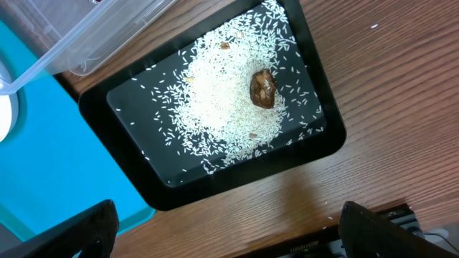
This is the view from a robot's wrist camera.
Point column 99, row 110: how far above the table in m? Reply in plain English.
Its height is 0.02 m.

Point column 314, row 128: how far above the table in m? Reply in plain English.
Its height is 0.00 m.

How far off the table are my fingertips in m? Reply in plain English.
I'd estimate 0.21 m.

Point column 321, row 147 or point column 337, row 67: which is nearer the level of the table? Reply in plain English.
It's point column 337, row 67.

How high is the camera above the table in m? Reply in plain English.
The camera is at 0.28 m.

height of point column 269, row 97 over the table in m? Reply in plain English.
Its height is 0.03 m.

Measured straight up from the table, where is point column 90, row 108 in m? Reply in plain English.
It's 0.03 m up.

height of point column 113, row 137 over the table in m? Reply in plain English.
Its height is 0.02 m.

